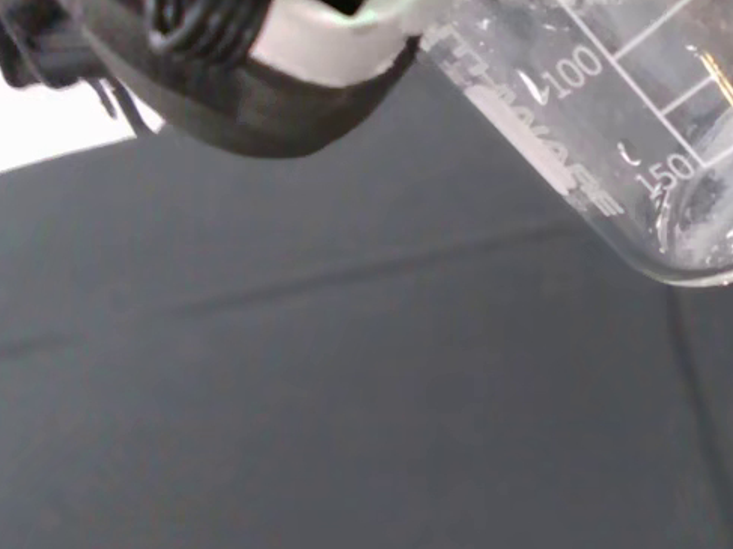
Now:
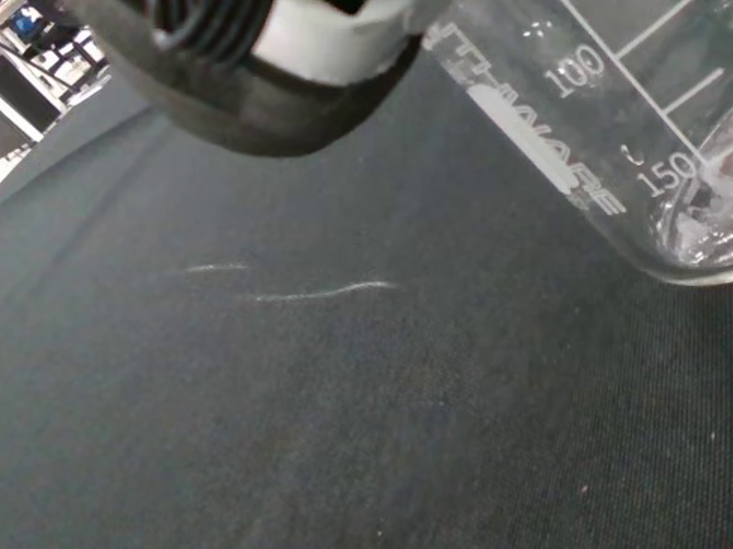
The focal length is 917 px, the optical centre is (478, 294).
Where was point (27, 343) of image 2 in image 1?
out of view
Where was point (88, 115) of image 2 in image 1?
out of view
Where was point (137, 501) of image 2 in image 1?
out of view
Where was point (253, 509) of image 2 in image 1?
out of view
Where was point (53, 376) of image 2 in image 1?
out of view
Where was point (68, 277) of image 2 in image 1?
out of view
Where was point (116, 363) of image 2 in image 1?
out of view
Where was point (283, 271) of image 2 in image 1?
out of view
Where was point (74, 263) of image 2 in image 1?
out of view
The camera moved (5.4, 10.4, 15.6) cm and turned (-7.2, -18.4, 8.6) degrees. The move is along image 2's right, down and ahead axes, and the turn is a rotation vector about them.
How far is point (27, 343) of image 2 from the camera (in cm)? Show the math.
Same point in image 1: out of view, so can't triangulate
Estimated depth ≈ 35.9 cm
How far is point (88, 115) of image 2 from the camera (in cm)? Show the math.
Same point in image 1: out of view, so can't triangulate
Estimated depth ≈ 67.9 cm
